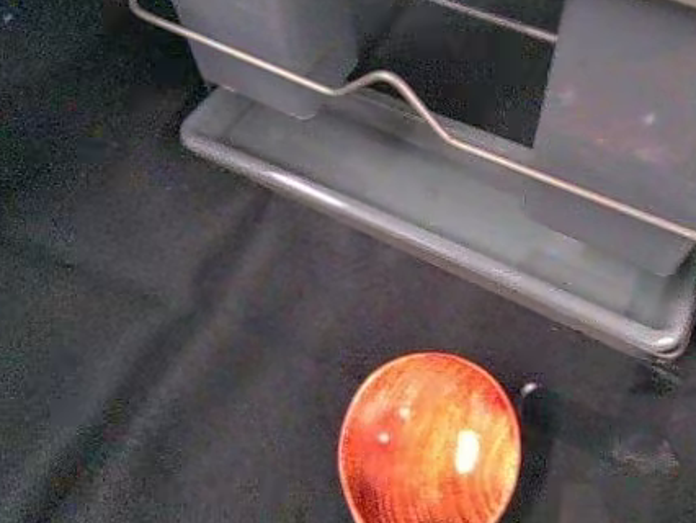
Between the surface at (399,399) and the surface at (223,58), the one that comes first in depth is the surface at (399,399).
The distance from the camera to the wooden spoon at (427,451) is 8.6 inches.
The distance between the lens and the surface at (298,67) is 10.0 inches.
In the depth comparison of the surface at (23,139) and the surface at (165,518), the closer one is the surface at (165,518).
